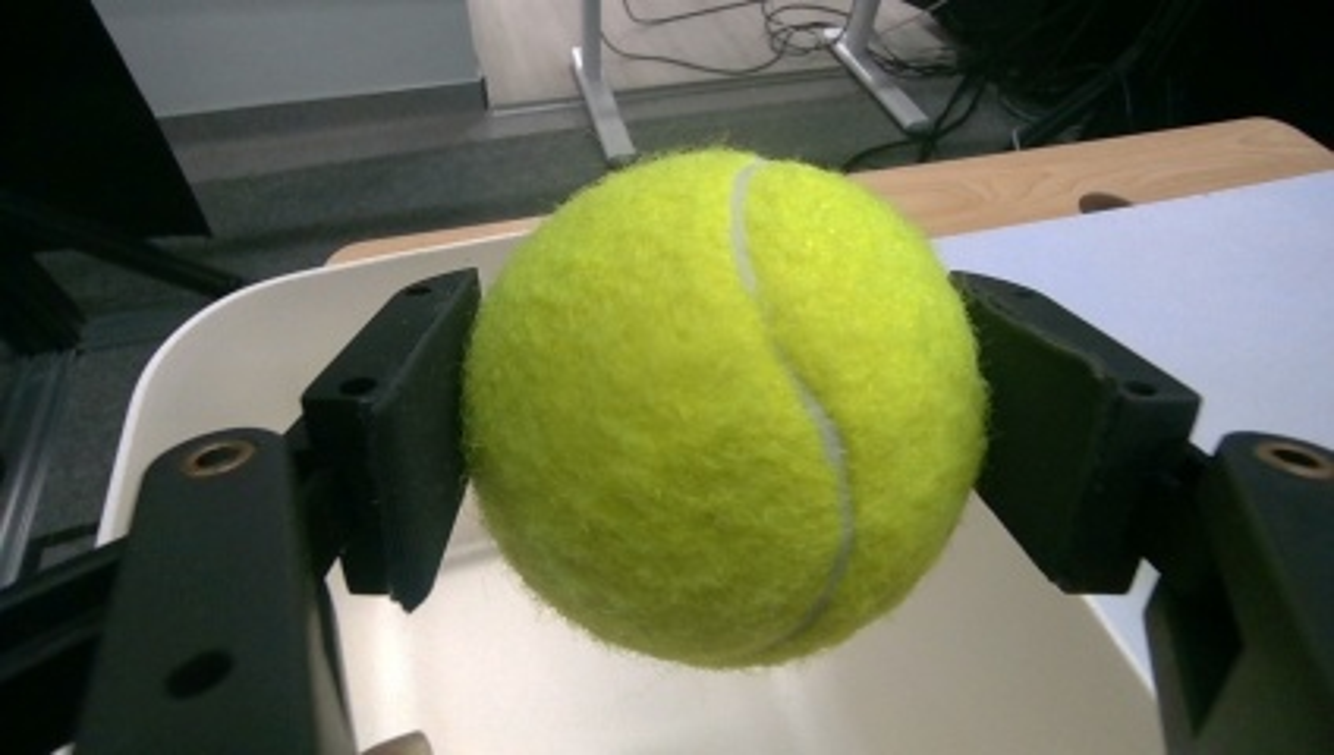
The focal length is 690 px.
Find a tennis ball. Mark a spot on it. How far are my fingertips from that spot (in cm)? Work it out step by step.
Where the fingertips would meet: pixel (696, 347), depth ~ 10.8 cm
Tennis ball: pixel (725, 404), depth ~ 7.4 cm
Ahead = object depth - fingertip depth = 7.4 - 10.8 = -3.4 cm
Right of the fingertips ~ 0.2 cm
Down from the fingertips ~ 0.8 cm
Total distance = sqrt(ahead**2 + right**2 + down**2) = sqrt((-3.4)**2 + 0.2**2 + 0.8**2) = 3.5 cm
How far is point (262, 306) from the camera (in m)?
0.182
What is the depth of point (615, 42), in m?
1.983
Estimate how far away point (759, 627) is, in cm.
8.3
